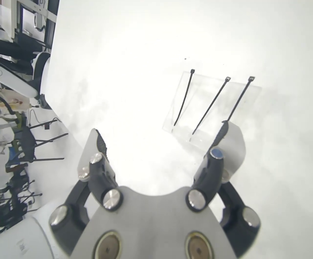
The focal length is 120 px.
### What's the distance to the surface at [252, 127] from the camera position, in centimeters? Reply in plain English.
Looking through the camera, the surface at [252, 127] is about 15.4 cm away.

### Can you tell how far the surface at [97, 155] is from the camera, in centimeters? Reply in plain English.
The scene depth at the surface at [97, 155] is 8.5 cm.

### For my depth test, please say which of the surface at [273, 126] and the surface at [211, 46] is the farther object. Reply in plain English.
In this photo, of the surface at [273, 126] and the surface at [211, 46], the more distant one is the surface at [211, 46].

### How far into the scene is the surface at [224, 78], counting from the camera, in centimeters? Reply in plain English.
The surface at [224, 78] is at a depth of 16.6 cm.

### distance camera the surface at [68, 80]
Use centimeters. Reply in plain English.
The distance between the lens and the surface at [68, 80] is 39.0 cm.

